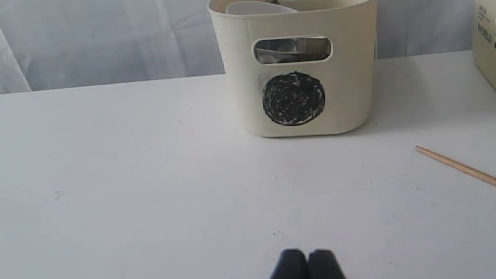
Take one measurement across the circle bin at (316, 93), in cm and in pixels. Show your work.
Real size ~ 15.6 cm
Edge pixels: (221, 55), (374, 43)
Size in pixels = sqrt((374 - 221)**2 + (55 - 43)**2) = 153 px
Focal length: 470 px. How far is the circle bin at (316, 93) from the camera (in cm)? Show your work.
Distance from the camera = focal length * real size / size in pixels = 470 * 15.6 / 153 = 47.9 cm
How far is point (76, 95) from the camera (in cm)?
69.8
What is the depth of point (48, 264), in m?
0.388
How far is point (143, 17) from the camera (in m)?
0.741
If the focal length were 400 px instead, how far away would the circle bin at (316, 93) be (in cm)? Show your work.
Distance from the camera = focal length * real size / size in pixels = 400 * 15.6 / 153 = 40.8 cm
